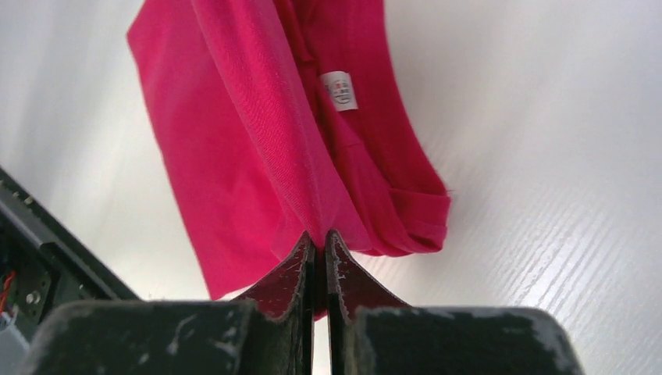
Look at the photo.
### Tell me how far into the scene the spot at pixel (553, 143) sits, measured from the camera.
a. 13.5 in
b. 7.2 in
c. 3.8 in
b. 7.2 in

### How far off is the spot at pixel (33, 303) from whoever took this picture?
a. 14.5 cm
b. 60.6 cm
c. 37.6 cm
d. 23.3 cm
c. 37.6 cm

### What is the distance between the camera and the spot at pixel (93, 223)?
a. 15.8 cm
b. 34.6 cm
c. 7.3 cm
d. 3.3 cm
b. 34.6 cm

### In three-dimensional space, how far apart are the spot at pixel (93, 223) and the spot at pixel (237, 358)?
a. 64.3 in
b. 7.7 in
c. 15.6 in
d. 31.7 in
c. 15.6 in

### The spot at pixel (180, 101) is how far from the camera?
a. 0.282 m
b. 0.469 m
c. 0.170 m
a. 0.282 m

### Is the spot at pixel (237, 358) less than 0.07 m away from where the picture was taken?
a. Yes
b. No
a. Yes

